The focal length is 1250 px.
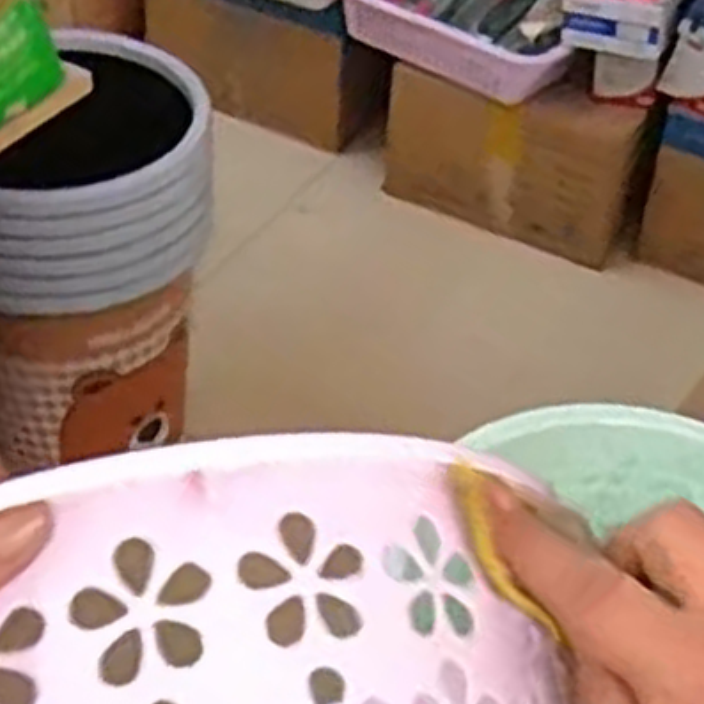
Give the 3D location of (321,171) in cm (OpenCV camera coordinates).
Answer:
(-3.8, -22.8, 156.9)

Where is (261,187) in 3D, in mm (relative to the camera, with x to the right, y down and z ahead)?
(-111, -203, 1533)

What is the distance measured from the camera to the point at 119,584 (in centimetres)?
31.3

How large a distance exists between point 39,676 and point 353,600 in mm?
78

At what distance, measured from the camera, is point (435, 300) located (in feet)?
5.13

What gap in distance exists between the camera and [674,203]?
145.4cm

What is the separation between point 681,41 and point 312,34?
0.46 metres

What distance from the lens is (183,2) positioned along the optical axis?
60.79 inches

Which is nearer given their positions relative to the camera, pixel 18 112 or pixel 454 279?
pixel 18 112

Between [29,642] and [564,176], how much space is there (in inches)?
49.89

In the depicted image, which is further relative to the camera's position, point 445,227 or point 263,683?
point 445,227

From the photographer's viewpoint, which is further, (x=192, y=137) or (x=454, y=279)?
(x=454, y=279)

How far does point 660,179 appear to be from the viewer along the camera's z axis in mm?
1450

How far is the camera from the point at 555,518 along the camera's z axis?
0.37 metres

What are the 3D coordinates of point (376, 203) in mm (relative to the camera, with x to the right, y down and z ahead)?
(32, -190, 1585)

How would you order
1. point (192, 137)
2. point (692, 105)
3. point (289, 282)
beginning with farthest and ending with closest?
point (289, 282), point (692, 105), point (192, 137)

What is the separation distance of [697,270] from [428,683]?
122.6cm

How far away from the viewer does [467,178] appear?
1.56 meters

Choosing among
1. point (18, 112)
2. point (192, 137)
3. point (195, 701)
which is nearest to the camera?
point (195, 701)

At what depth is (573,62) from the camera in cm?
143.1

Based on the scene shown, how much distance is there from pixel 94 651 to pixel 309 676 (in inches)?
2.04

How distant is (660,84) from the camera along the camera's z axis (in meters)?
1.40

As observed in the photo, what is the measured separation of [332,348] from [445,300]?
0.16 m
